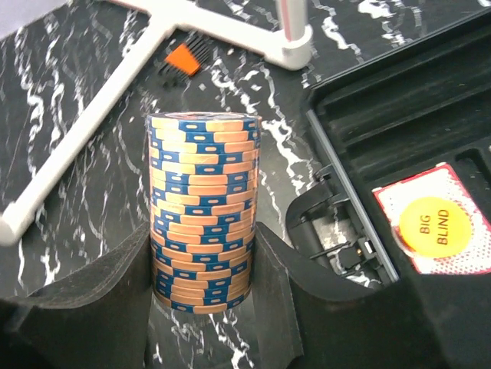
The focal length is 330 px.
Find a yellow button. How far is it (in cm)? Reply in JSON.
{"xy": [436, 227], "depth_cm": 25.7}
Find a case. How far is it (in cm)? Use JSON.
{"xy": [413, 111], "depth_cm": 32.3}
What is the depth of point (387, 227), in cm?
27.1
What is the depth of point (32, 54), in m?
0.547
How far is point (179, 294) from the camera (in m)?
0.115
